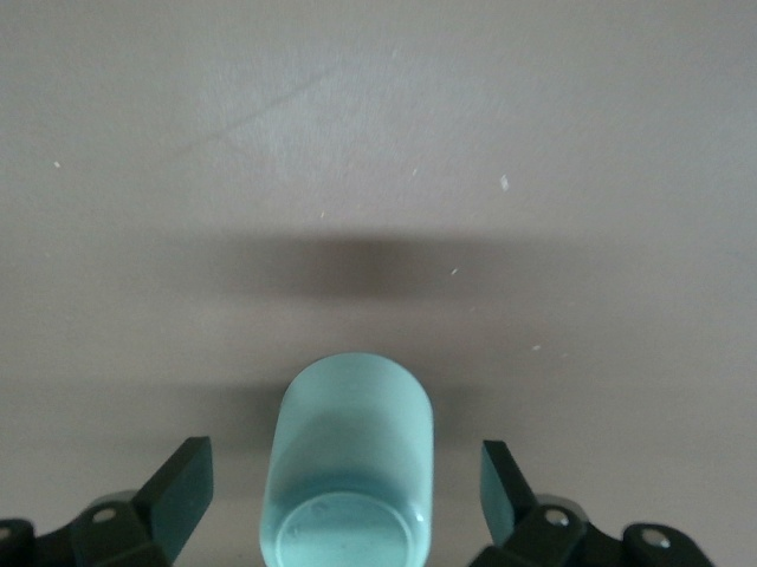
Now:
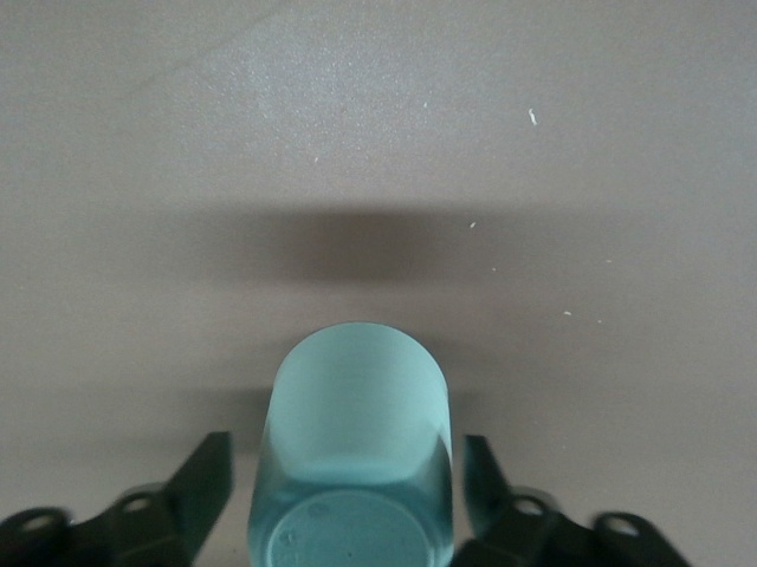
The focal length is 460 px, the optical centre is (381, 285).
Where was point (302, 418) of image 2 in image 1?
[307, 435]
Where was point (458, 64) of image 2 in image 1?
[442, 139]
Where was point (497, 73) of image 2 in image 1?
[475, 147]
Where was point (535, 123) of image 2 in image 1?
[507, 187]
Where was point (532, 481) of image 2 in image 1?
hidden
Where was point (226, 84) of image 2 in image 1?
[249, 152]
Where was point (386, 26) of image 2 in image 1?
[383, 108]
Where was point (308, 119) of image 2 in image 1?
[316, 182]
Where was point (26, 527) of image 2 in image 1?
on the gripper
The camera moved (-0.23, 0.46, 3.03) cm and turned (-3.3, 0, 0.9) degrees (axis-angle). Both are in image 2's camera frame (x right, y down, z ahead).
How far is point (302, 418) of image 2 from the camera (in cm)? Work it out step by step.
In image 1: (307, 435)
Lens distortion: small
With the camera's turn undone = (307, 435) rotated by (3.3, 0, -0.9) degrees = (310, 407)
Disparity in y = 407 - 418 = -11 px
Pixels from centre = 407 - 285 = 122 px
Depth = (focal length * move down - pixels from centre * move ahead) / disparity = (460 * 0.46 - 122 * 3.03) / (-11) = (211.6 - 369.66) / (-11) = -158.06 / (-11) = 14.4 cm
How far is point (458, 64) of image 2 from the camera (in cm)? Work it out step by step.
In image 1: (442, 139)
Lens distortion: small
With the camera's turn undone = (442, 139) rotated by (3.3, 0, -0.9) degrees = (441, 108)
Disparity in y = 108 - 64 = 44 px
Pixels from centre = 108 - 285 = -177 px
Depth = (focal length * move down - pixels from centre * move ahead) / disparity = (460 * 0.46 - (-177) * 3.03) / 44 = (211.6 - (-536.31)) / 44 = 747.91 / 44 = 17.0 cm
